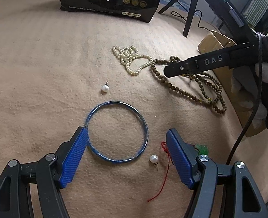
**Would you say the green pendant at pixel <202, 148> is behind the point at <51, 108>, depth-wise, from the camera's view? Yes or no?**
yes

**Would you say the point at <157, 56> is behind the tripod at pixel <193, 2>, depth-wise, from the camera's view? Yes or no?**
no

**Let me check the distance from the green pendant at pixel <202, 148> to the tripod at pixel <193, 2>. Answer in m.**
0.374 m

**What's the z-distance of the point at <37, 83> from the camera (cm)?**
13.8 cm

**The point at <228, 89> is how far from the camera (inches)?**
9.7 in

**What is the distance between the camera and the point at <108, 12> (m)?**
0.260 m

